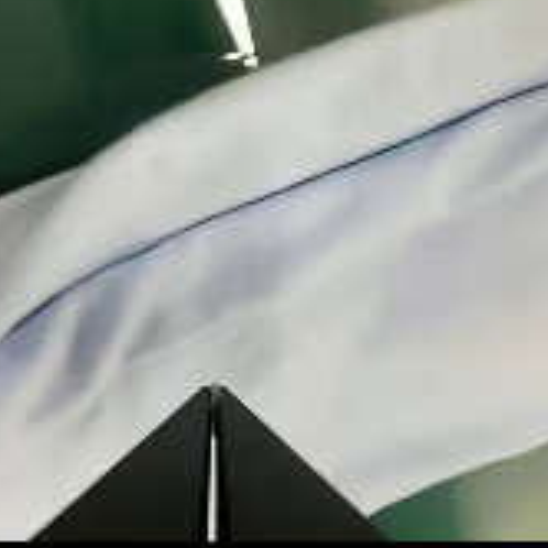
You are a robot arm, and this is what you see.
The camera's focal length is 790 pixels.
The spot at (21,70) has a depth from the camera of 22 centimeters.
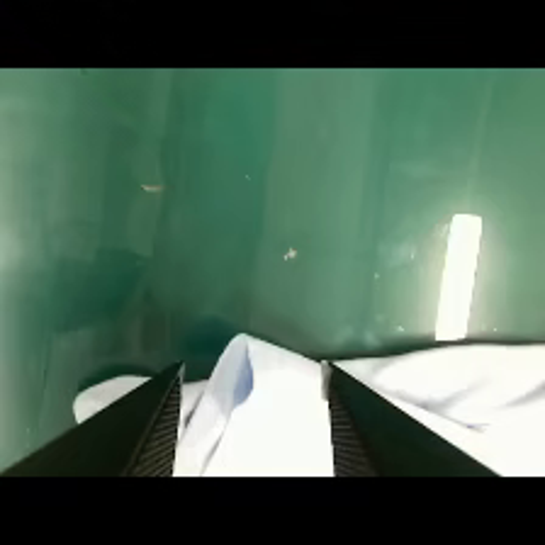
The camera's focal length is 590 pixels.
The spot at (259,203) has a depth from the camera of 28 centimeters.
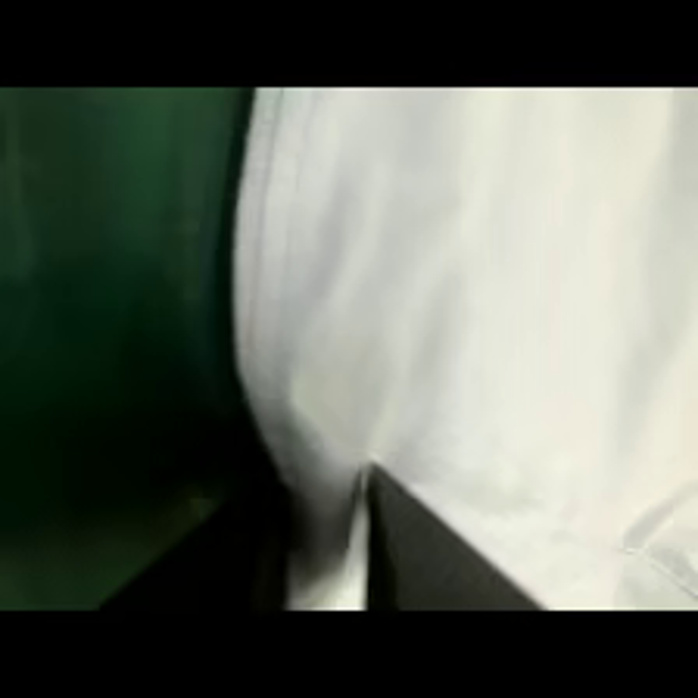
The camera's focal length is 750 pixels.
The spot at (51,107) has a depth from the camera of 13 centimeters.
